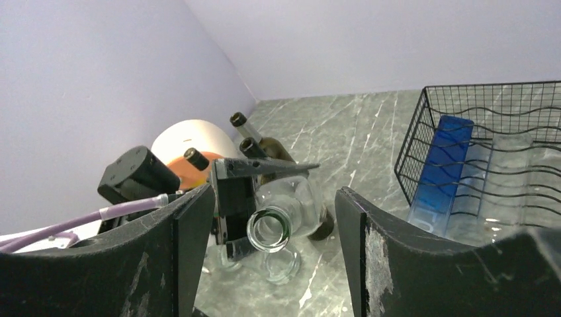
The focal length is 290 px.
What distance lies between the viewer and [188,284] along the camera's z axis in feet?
0.369

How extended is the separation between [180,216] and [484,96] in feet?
2.433

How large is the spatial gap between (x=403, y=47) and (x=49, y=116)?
2.788ft

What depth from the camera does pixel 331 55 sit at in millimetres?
808

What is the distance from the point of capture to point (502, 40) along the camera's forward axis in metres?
0.577

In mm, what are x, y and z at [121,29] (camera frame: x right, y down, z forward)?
(-439, -342, 760)

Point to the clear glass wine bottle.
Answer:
(289, 202)

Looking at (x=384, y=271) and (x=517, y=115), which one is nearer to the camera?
(x=384, y=271)

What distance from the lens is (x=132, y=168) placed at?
308mm

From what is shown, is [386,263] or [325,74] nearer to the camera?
[386,263]

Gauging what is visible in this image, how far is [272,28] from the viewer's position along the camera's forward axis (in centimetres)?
82.8

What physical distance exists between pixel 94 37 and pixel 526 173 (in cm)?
99.0

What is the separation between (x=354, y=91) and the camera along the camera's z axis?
875 mm

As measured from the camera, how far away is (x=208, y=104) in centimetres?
99.1

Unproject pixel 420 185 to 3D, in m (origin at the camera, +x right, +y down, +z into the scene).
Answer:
(0.239, 0.051, 0.506)

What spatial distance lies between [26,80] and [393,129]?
84.8 centimetres

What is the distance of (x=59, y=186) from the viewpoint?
0.681 m

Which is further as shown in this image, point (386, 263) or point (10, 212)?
point (10, 212)
